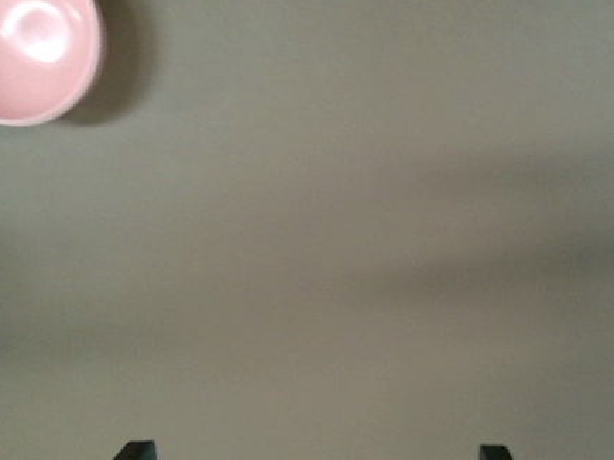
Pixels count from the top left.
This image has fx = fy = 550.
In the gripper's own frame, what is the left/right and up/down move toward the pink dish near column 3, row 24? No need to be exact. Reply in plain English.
26 cm to the left and 21 cm up in the tool frame.
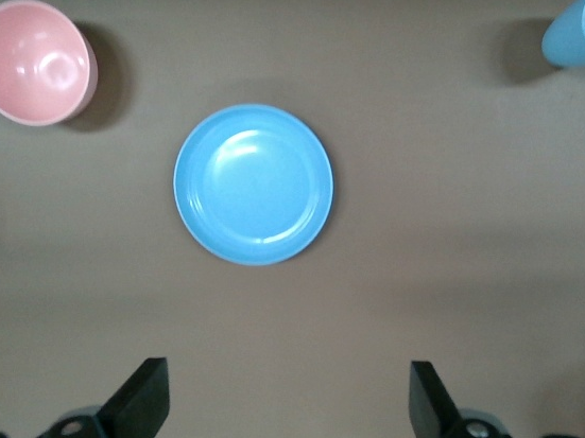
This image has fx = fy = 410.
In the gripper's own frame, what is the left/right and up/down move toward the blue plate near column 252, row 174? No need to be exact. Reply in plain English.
7 cm to the left and 8 cm up in the tool frame.
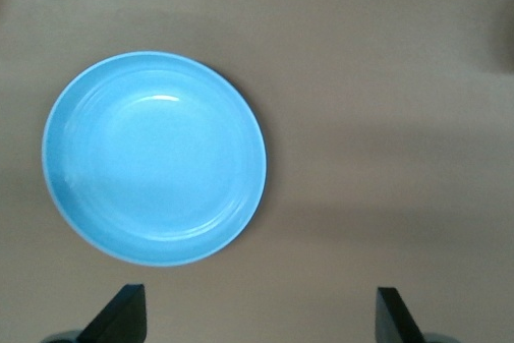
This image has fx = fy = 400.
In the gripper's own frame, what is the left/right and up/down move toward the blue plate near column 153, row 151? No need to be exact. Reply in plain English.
12 cm to the left and 4 cm up in the tool frame.
